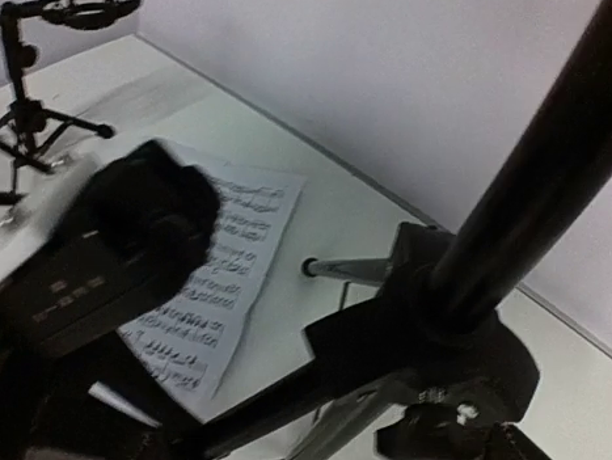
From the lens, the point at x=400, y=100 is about 0.50 m away.
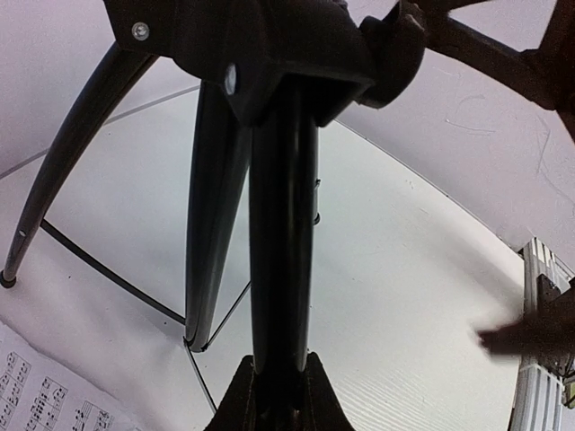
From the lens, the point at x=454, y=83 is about 0.45 m away.
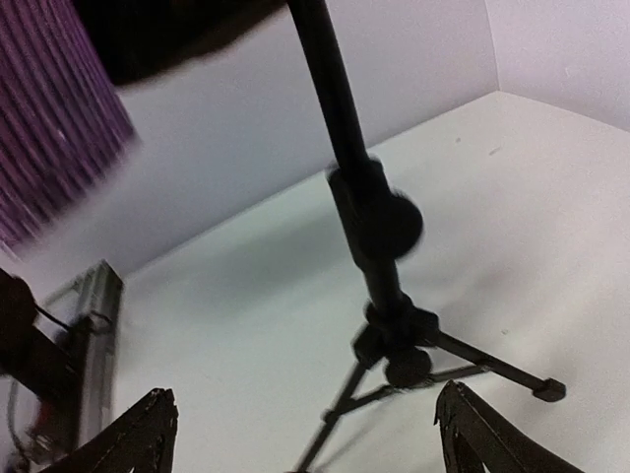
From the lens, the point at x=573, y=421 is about 0.14 m away.
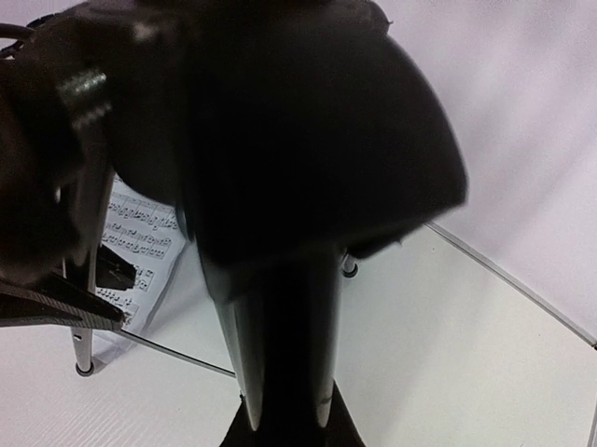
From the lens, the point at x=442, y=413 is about 0.27 m away.
